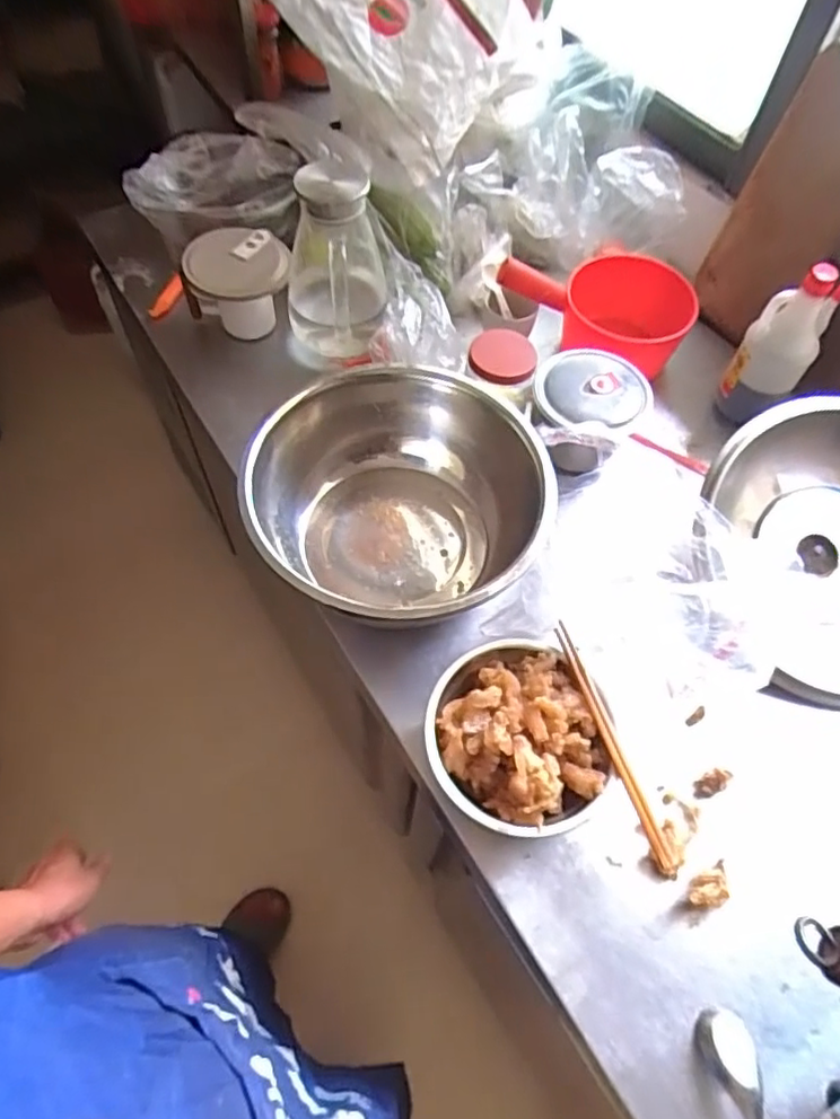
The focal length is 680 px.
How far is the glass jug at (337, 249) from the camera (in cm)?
90.6
